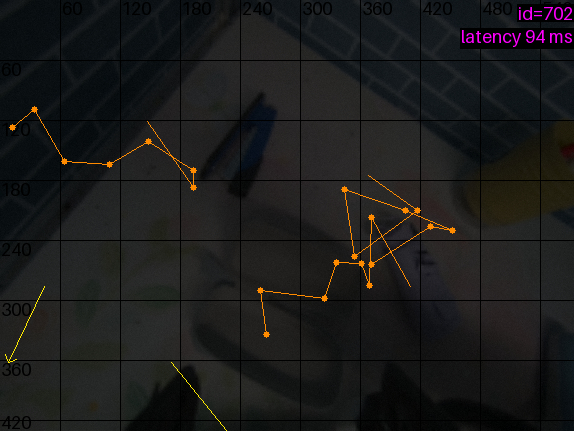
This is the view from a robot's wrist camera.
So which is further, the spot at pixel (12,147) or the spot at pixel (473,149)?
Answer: It's the spot at pixel (473,149).
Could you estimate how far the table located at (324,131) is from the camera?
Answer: Depth: 43.0 centimeters.
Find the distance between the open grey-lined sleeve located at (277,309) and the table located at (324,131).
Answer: Around 29.1 centimeters, point to point.
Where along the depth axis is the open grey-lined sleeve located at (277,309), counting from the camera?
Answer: It's roughly 30.2 centimeters from the lens.
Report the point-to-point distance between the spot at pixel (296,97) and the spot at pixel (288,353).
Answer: About 38.2 centimeters.
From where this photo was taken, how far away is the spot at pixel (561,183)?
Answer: 32.6 centimeters, roughly.
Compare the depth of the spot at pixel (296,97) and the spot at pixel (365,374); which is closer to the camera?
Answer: The spot at pixel (365,374) sits closer.
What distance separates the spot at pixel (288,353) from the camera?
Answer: Approximately 28.8 centimeters.
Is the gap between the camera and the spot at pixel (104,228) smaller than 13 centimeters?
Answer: no
